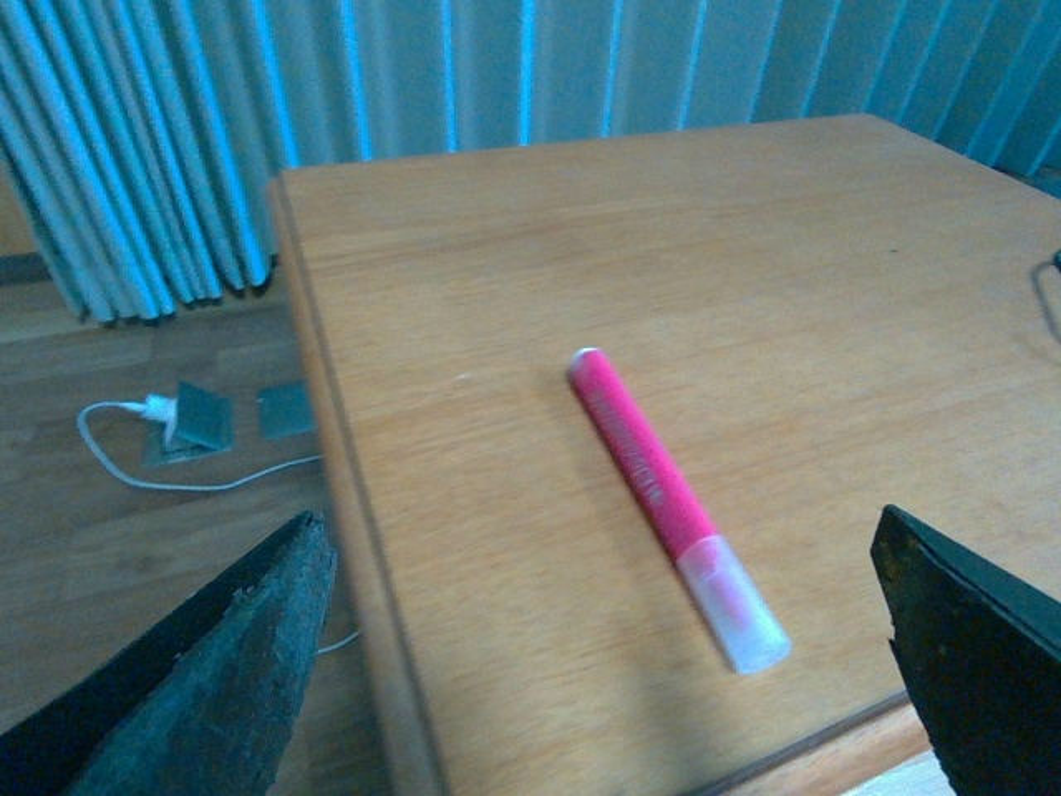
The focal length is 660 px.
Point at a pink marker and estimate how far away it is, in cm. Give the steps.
Position in the image: (663, 498)
Edges: (652, 523), (695, 496)
Span in the image = sqrt((695 - 652)**2 + (523 - 496)**2) = 51 px
Real span ~ 1.6 cm
Distance = focal length * real span / span in the image = 660 * 1.6 / 51 = 20.7 cm
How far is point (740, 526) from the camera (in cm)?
21.8
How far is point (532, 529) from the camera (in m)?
0.21
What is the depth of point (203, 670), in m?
0.07
